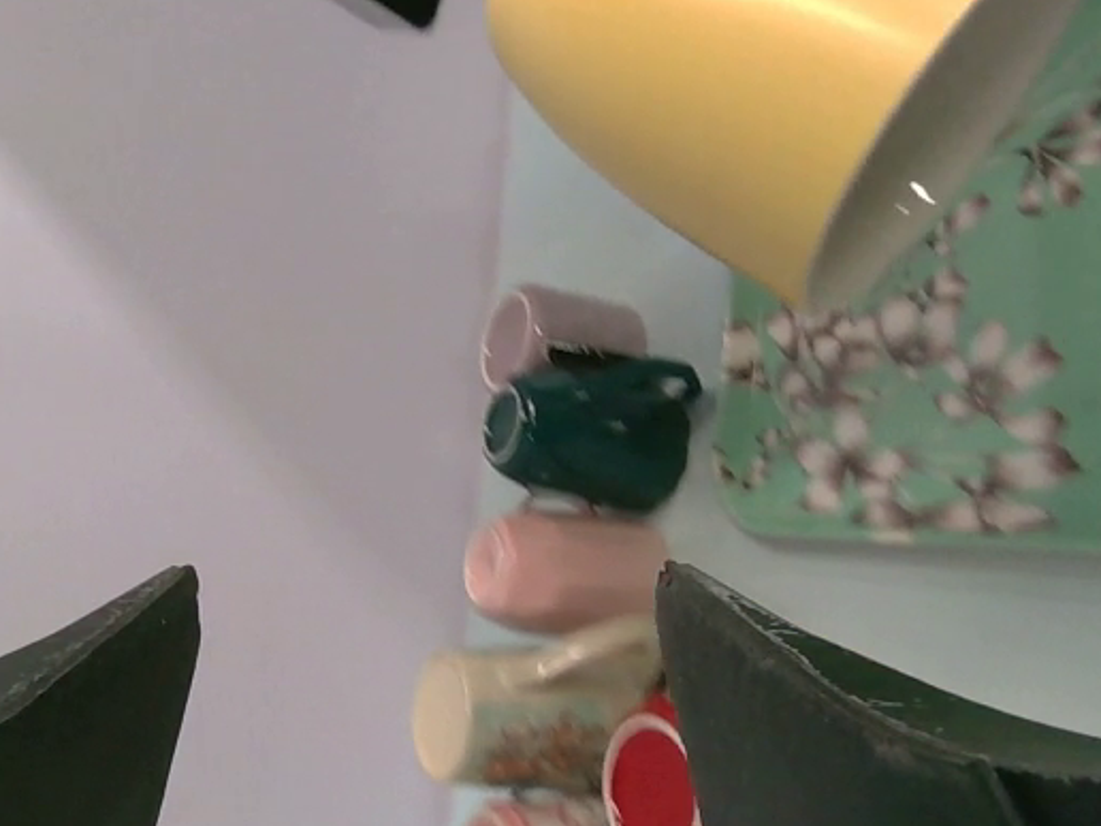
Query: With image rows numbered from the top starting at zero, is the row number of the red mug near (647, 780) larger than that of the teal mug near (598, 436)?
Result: yes
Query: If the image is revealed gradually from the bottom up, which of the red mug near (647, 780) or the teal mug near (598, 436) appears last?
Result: the teal mug
